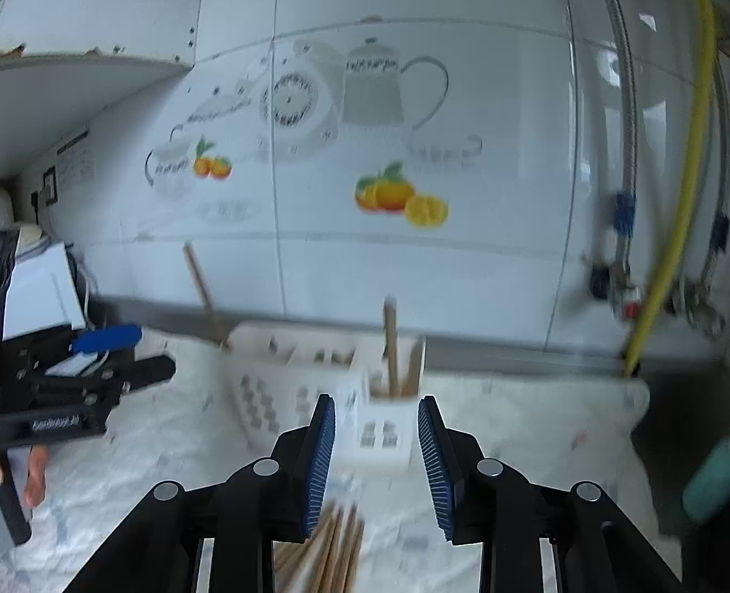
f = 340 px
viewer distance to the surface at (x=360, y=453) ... 0.314 m
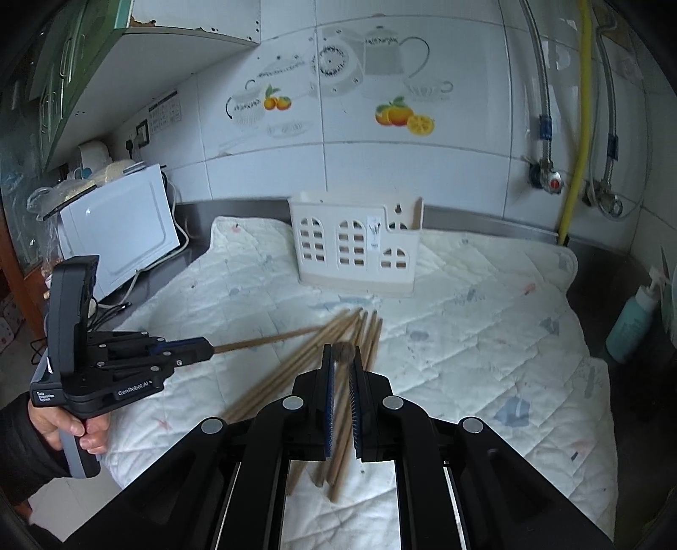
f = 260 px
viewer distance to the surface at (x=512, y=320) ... 0.318 m
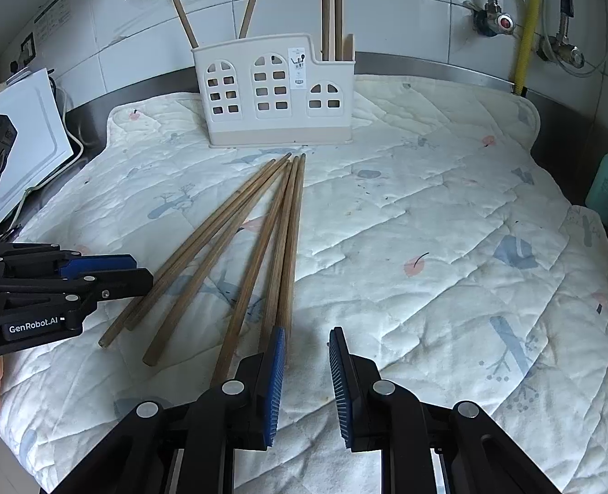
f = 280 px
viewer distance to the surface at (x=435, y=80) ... 0.313 m
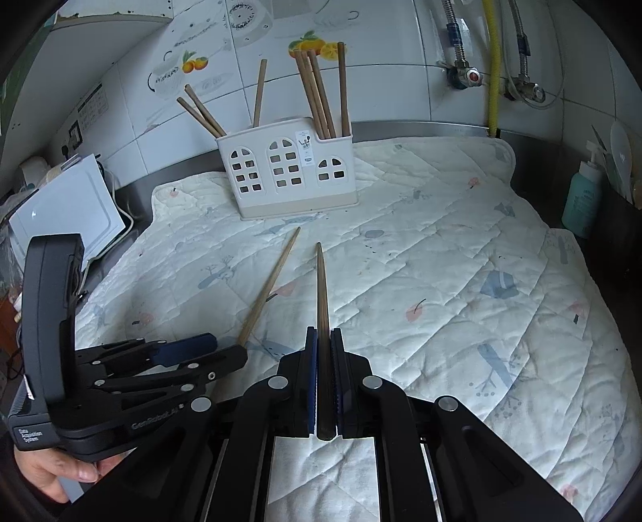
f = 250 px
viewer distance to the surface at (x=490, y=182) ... 0.348 m
